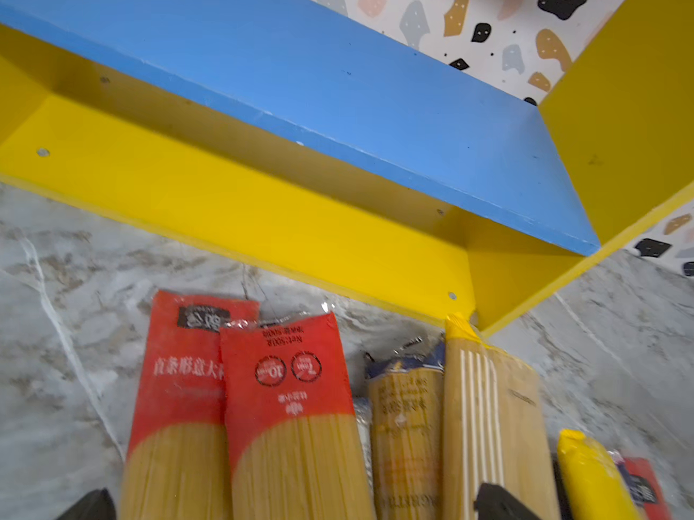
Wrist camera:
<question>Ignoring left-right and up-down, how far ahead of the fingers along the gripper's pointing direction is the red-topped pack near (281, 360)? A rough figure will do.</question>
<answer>6 in</answer>
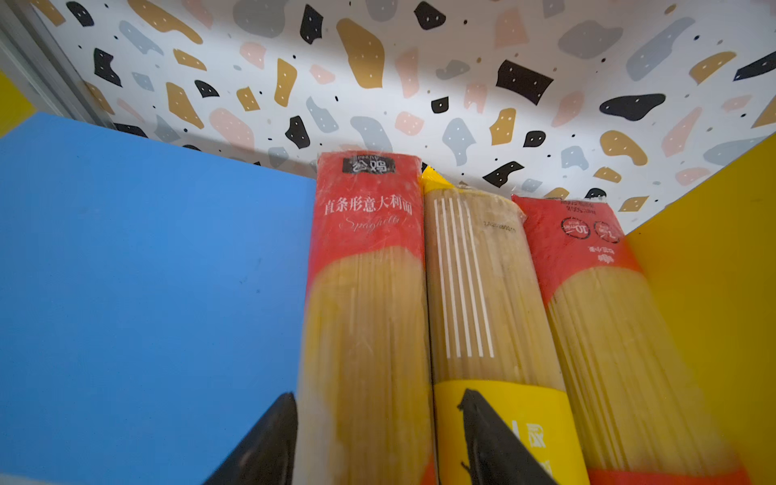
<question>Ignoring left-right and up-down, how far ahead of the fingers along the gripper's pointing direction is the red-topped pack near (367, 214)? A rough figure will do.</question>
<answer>4 in</answer>
